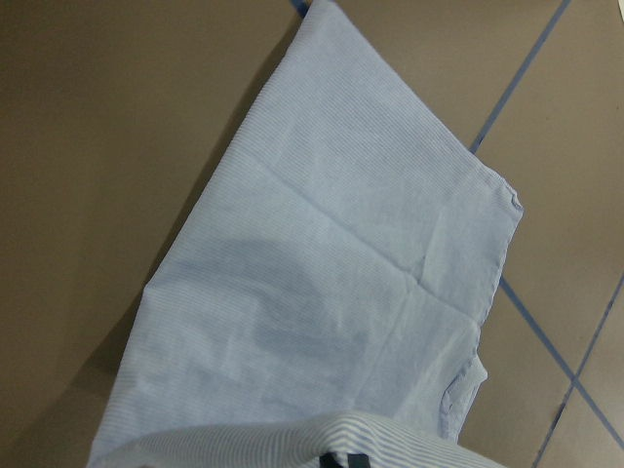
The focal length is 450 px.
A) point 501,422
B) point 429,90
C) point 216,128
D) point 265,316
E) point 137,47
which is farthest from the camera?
point 501,422

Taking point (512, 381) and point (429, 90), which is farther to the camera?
point (512, 381)

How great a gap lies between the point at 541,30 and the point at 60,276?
539 millimetres

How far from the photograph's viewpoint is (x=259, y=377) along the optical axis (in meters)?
0.343

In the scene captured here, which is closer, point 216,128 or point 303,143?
point 216,128

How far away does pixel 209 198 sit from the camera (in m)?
0.318

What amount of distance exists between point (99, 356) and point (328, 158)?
0.721 feet

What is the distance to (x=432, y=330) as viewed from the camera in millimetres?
453

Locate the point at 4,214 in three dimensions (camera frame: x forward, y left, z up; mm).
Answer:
(256, 175, 12)

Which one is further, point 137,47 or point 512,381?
point 512,381

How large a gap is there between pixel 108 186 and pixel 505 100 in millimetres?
407

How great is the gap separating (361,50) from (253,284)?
20.8 centimetres

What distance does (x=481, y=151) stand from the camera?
0.472 metres

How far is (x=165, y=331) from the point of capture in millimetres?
304

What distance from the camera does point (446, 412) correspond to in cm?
47.1

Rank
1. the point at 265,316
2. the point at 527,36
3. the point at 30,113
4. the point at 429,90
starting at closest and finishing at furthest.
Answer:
1. the point at 30,113
2. the point at 265,316
3. the point at 429,90
4. the point at 527,36

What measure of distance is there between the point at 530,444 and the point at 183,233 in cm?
55.0

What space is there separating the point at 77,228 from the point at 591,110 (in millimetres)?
614

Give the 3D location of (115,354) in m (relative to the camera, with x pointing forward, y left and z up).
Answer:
(0.297, 0.129, -0.077)

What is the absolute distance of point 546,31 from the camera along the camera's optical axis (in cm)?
51.5

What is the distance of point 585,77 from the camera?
571 mm

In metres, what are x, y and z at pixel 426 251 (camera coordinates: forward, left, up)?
(0.441, -0.111, -0.014)

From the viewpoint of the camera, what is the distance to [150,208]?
0.300m
